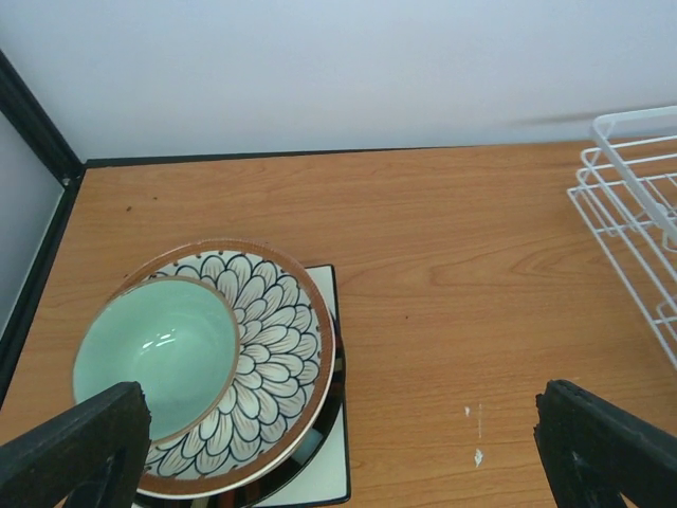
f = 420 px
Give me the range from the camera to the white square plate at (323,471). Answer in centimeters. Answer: Around 32.3cm.
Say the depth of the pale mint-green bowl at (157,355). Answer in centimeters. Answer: 32.9cm.
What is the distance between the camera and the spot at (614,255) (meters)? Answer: It's 0.462m away.
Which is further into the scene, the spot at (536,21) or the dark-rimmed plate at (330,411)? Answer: The spot at (536,21) is the more distant one.
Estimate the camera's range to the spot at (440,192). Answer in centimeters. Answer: Roughly 51.6cm from the viewpoint.
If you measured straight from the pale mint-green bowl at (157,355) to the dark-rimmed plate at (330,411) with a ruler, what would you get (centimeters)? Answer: About 14.6cm.
